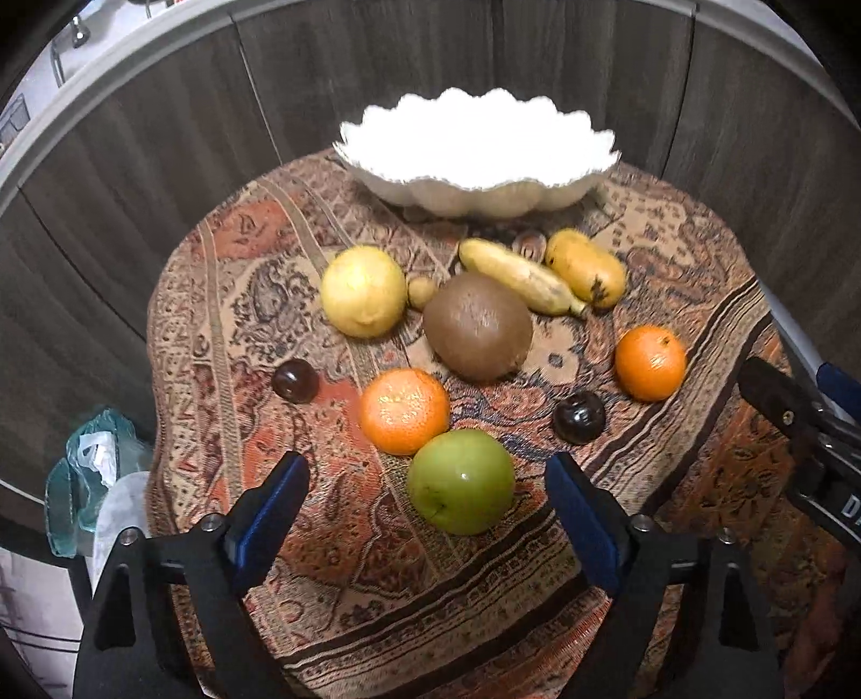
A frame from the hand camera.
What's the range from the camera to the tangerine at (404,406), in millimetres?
156 mm
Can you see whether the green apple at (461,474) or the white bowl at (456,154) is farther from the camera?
the white bowl
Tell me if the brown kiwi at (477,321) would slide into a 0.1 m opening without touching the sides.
yes
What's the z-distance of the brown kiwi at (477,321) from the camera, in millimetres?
166 mm
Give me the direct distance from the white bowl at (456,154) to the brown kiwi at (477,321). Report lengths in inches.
11.2 in
